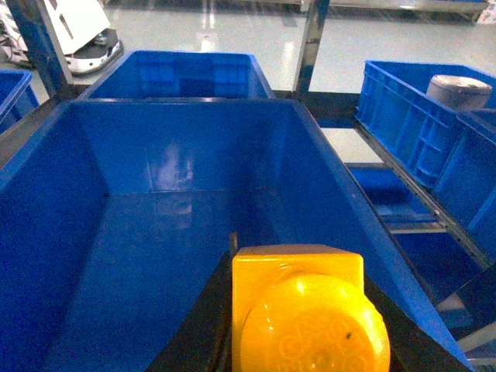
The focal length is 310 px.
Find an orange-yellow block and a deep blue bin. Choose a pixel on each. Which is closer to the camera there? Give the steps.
Orange-yellow block: at (304, 315), depth ≈ 5.9 cm
Deep blue bin: at (145, 74), depth ≈ 86.4 cm
Comparison: 5.9 < 86.4
Answer: orange-yellow block
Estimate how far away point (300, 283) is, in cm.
6.3
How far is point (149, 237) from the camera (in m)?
0.49
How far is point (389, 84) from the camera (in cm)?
78.4
